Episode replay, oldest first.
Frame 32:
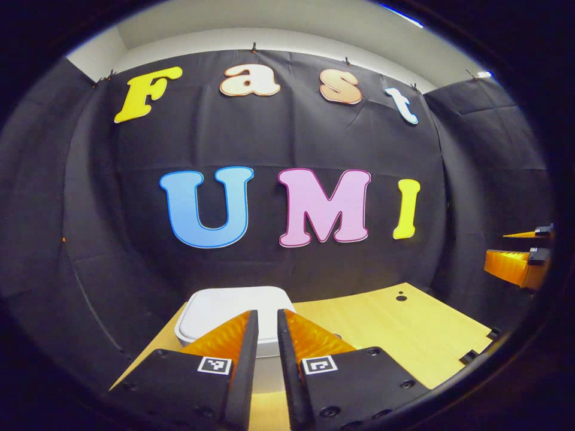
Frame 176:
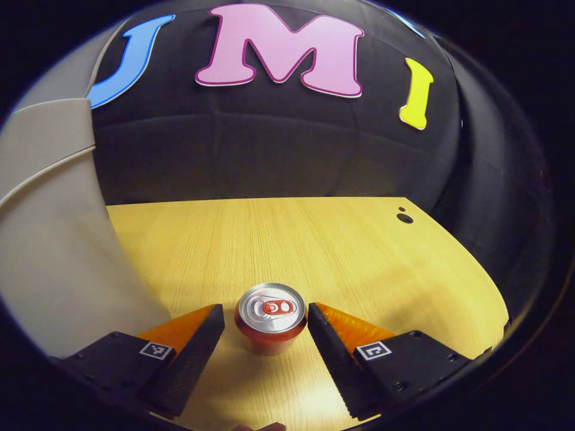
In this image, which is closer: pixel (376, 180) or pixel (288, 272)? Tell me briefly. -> Going with pixel (288, 272).
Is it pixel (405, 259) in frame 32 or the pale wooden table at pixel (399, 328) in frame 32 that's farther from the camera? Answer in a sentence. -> Pixel (405, 259) in frame 32, it's more distant.
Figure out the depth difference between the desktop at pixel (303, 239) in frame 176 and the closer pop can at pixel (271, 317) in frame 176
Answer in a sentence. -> The desktop at pixel (303, 239) in frame 176 is farther by 264 mm.
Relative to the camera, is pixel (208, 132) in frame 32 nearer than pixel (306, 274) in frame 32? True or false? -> True
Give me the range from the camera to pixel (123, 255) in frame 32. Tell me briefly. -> About 542 mm.
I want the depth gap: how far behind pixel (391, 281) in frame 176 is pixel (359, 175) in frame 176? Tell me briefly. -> Roughly 216 mm farther from the camera.
